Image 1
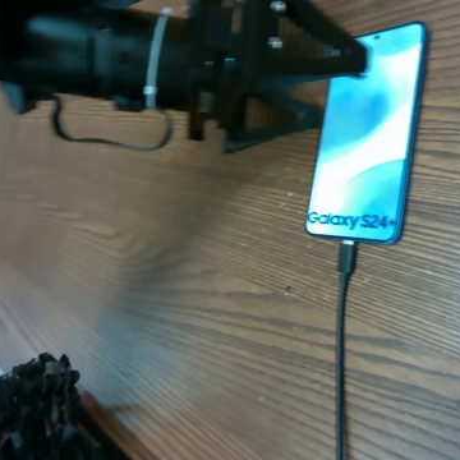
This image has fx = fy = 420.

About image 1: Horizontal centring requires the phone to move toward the left.
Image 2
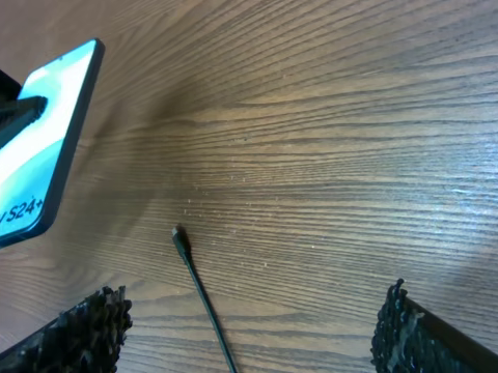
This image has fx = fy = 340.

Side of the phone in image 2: left.
